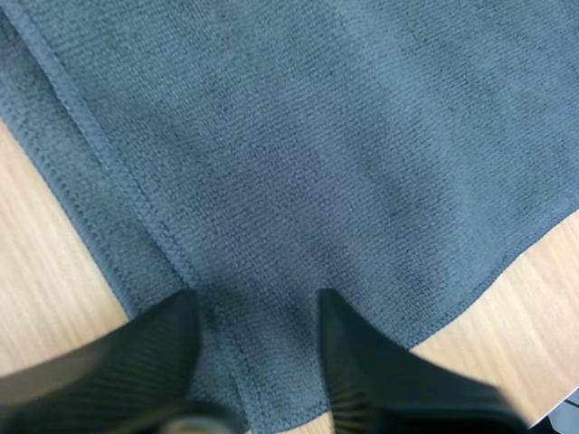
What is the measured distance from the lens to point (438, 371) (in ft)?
0.206

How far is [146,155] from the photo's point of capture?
4.05 inches

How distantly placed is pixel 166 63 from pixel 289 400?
4.43 inches

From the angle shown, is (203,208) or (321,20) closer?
(203,208)

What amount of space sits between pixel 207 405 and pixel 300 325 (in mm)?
37

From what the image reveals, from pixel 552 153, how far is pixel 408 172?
0.082m

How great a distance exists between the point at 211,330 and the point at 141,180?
50mm

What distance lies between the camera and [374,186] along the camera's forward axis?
0.136 metres

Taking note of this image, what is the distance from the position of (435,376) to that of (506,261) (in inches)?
4.79

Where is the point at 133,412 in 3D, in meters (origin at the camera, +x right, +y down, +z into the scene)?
(-0.033, 0.041, 0.072)

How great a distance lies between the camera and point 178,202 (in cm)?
10.5

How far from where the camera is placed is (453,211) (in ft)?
0.480

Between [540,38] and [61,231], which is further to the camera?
[540,38]

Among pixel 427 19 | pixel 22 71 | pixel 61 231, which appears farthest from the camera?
pixel 427 19

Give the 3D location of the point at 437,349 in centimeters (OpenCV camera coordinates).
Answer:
(6.4, 6.1, 15.7)

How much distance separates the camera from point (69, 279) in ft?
0.387

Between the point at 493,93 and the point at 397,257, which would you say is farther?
the point at 493,93

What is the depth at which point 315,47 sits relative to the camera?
13.3 cm

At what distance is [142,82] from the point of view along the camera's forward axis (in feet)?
0.337

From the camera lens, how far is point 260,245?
4.38 inches

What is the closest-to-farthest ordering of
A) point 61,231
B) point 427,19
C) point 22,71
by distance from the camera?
1. point 22,71
2. point 61,231
3. point 427,19

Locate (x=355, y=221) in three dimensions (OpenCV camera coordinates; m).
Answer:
(0.021, 0.002, 0.124)

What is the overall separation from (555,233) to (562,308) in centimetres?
3.9
